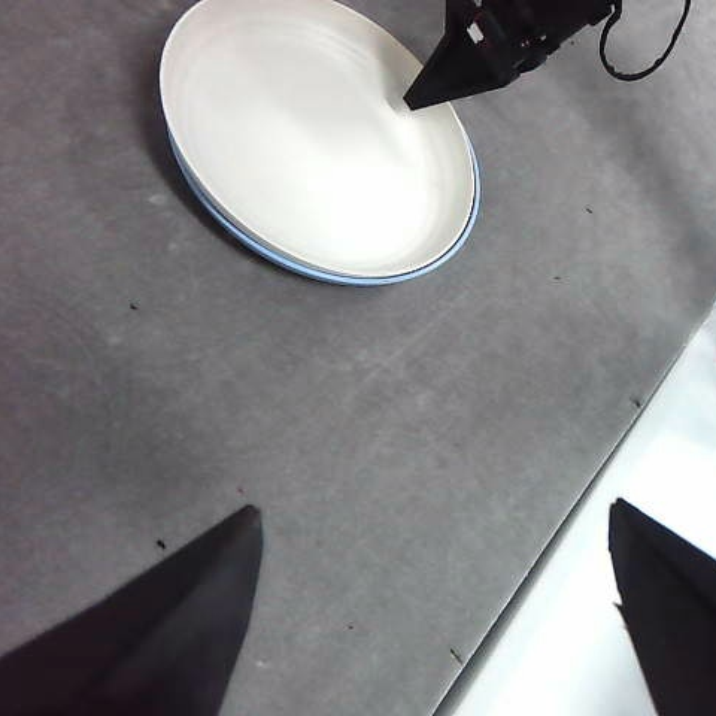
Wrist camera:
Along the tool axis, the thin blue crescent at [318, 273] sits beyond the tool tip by 278 mm.
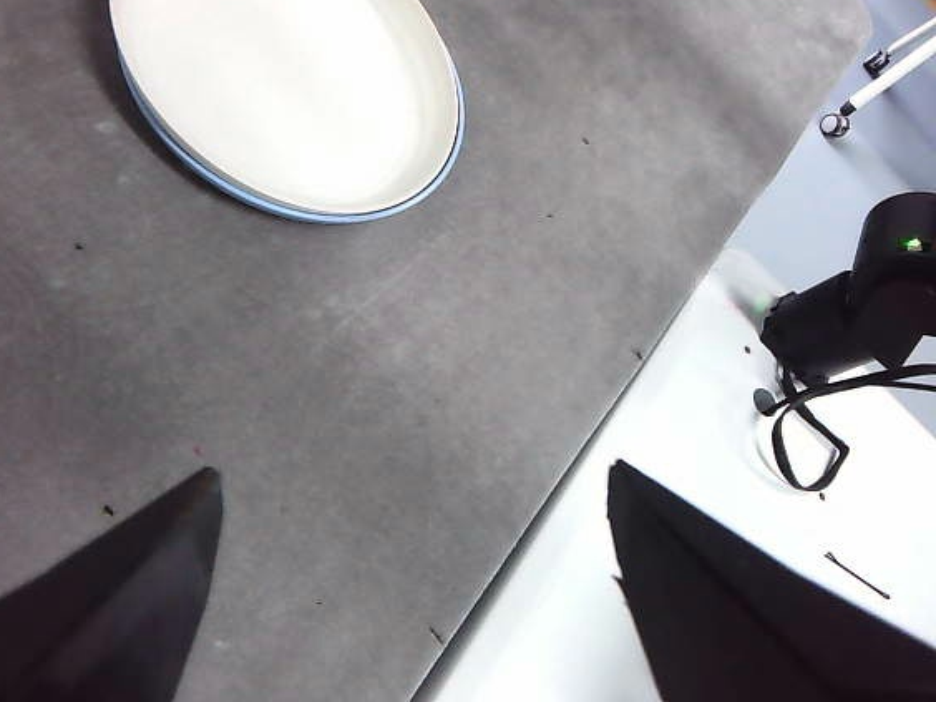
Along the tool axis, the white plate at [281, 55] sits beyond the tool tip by 363 mm.
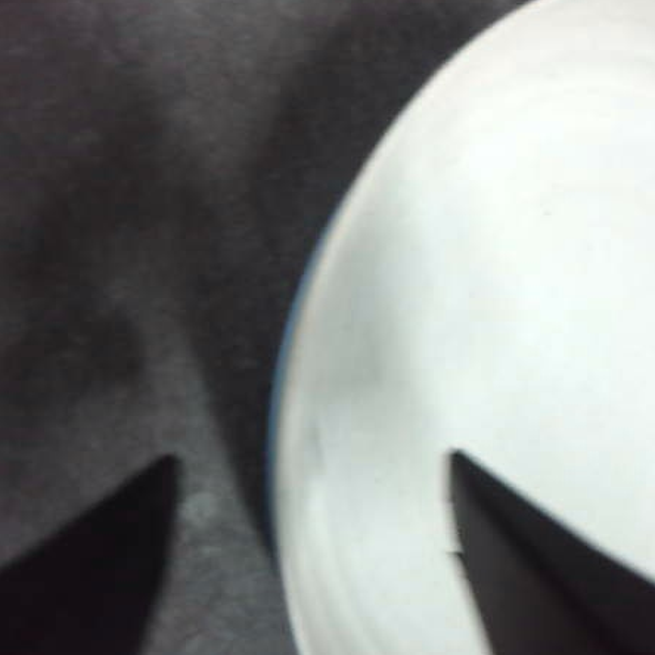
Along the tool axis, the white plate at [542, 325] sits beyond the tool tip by 33 mm.
